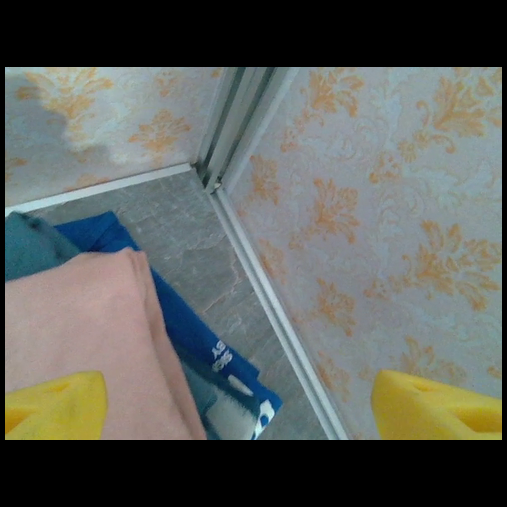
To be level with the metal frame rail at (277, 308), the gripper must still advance 9 inches.
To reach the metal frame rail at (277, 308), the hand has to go right.
